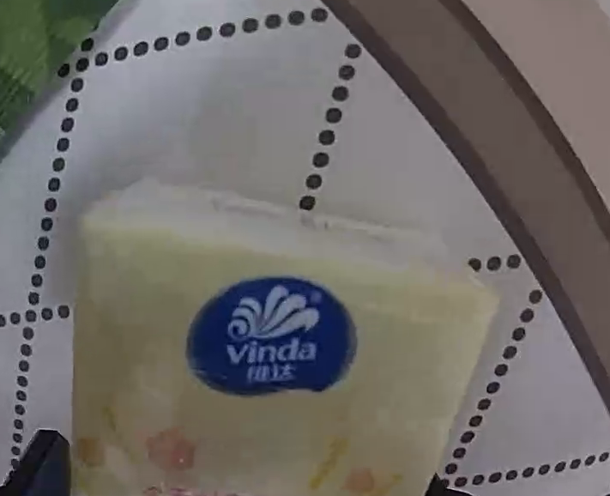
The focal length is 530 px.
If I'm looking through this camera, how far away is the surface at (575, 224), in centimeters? 11 centimeters
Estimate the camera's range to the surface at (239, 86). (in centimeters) 11 centimeters
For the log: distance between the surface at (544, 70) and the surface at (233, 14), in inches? 3 inches
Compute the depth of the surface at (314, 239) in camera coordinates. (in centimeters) 8 centimeters
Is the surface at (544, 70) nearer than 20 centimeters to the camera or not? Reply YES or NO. YES
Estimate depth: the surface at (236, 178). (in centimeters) 11 centimeters
